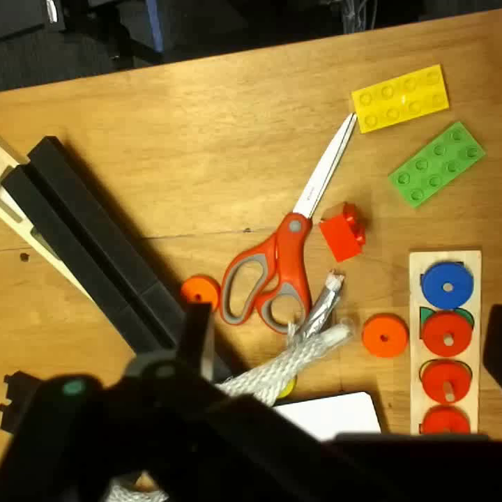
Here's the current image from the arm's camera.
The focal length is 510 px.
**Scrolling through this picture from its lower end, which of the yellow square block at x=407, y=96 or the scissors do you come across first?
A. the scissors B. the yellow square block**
A

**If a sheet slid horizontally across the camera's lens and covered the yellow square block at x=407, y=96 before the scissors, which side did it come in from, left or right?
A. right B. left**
A

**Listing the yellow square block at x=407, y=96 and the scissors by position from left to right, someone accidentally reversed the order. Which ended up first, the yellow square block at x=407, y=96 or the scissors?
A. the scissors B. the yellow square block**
B

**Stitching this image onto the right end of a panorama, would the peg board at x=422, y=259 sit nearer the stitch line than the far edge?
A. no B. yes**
A

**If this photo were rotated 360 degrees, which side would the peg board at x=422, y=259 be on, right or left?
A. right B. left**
A

